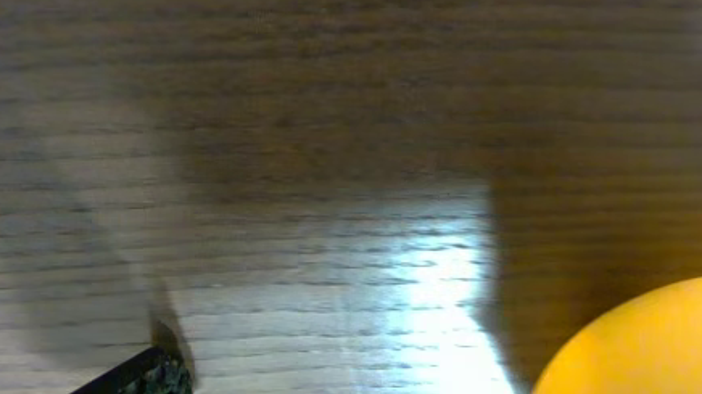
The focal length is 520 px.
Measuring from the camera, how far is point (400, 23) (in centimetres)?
7.1

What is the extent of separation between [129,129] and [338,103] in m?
0.031

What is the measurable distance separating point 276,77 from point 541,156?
0.137ft

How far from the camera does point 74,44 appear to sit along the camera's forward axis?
74mm

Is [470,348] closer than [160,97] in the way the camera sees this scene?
No

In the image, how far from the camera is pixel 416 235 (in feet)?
0.283

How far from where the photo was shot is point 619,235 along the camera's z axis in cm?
8.6

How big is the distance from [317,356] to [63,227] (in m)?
0.048

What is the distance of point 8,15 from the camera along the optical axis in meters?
0.072

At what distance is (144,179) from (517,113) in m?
0.057

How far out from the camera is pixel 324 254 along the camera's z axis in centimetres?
8.8

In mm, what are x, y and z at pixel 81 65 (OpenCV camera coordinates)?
(-37, -18, 75)

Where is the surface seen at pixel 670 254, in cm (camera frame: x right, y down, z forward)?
(5.7, 1.0, 8.7)

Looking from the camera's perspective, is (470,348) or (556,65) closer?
(556,65)

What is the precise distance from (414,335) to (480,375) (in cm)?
1.7

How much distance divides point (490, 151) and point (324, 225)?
1.14 inches

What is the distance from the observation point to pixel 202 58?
0.074 metres

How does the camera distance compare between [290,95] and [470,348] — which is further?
[470,348]

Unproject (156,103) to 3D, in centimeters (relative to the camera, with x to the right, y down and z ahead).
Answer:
(-2.7, -1.3, 7.7)

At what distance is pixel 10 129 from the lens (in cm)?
8.0

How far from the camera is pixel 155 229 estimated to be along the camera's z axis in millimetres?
87
